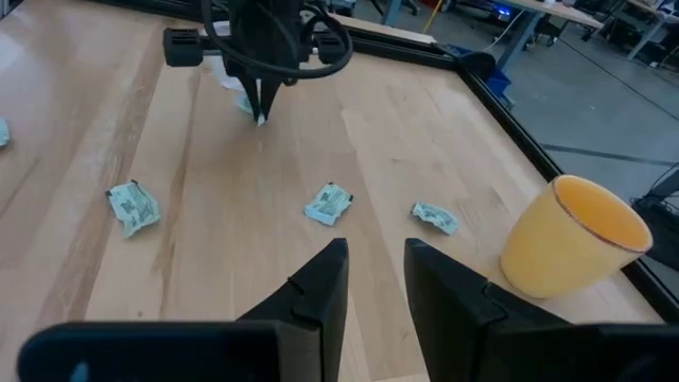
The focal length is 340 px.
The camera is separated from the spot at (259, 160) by 37 centimeters.
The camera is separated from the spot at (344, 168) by 40 centimeters.
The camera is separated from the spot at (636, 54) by 455 centimeters.
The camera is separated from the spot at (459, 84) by 68 centimeters.
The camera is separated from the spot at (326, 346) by 6 centimeters.
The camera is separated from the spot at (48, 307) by 22 centimeters.
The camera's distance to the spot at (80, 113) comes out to 34 centimeters.
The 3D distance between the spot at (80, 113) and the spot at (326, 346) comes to 40 centimeters.
